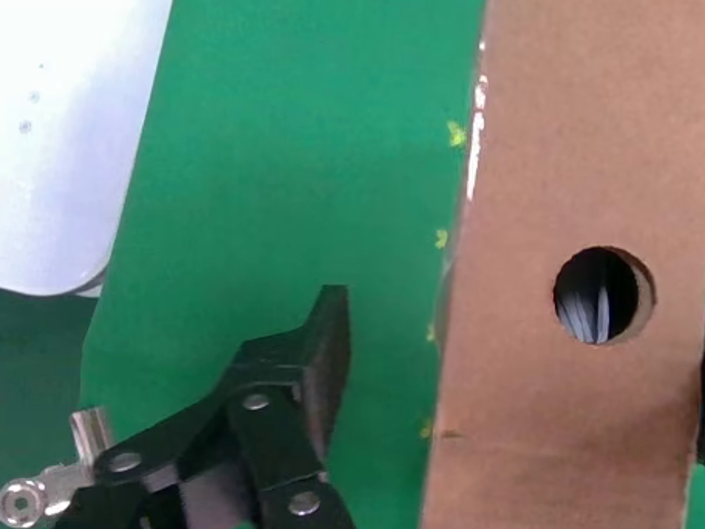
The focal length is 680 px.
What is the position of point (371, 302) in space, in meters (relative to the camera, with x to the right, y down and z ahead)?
(0.011, 0.020, 0.357)

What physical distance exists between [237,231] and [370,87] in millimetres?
105

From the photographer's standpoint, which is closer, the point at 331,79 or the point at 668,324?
the point at 668,324

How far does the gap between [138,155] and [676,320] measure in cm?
33.3

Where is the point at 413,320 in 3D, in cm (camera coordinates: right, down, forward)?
(3.3, 2.9, 35.1)

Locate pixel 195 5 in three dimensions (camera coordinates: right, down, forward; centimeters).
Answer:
(-8.4, -14.3, 39.6)

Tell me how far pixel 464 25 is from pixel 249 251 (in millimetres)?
166

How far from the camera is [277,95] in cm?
38.0

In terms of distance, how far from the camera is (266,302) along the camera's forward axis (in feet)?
1.221

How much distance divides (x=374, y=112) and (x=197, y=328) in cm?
15.0

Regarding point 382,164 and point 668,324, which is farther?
point 382,164

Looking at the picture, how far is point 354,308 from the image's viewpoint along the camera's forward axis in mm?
359

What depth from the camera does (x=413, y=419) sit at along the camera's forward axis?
34.8cm

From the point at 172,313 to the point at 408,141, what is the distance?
0.158 metres

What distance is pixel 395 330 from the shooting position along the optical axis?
1.159 ft

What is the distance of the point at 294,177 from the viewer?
0.374 meters

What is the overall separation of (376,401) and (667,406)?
0.238m

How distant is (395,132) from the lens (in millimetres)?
361

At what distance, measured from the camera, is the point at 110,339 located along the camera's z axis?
1.289 feet

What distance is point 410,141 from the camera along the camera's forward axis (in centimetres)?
35.9
